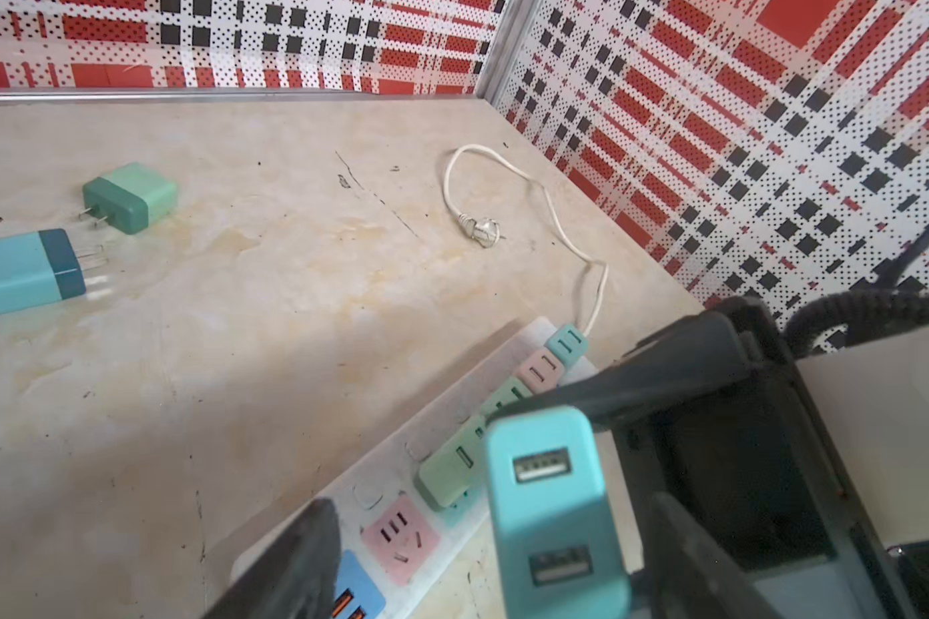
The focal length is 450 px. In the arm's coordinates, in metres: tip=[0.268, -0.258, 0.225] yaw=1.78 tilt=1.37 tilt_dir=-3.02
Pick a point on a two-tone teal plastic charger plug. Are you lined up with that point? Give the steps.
Two-tone teal plastic charger plug: pixel (555, 530)
Spot straight below the gripper: (487, 526)
Error right in the image ~ 0.013 m
Error up in the image ~ -0.002 m
Image right, in the arm's axes = (cos(yaw), sin(yaw)) = (cos(1.78), sin(1.78)) = (-0.208, 0.978)
Image up, in the arm's axes = (-sin(yaw), cos(yaw)) = (-0.978, -0.208)
Move = error right * image right + error up * image up = 0.013 * (-0.208, 0.978) + (-0.002) * (-0.978, -0.208) = (-0.001, 0.013) m
Target = tip + move = (0.268, -0.258) + (-0.001, 0.013) = (0.267, -0.245) m
Distance to move = sqrt((-0.001)**2 + 0.013**2) = 0.013 m
Lined up (within 0.02 m)? 0.013 < 0.02, so yes
